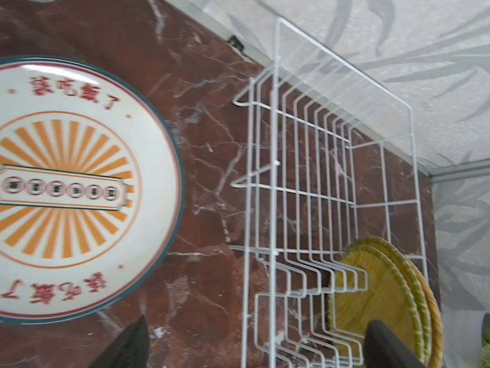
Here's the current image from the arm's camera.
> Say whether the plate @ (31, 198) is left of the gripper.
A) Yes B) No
A
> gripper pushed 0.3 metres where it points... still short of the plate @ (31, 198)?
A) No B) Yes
A
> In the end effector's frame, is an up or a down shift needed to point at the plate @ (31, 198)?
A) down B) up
A
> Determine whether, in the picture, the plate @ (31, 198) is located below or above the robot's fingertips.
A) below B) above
B
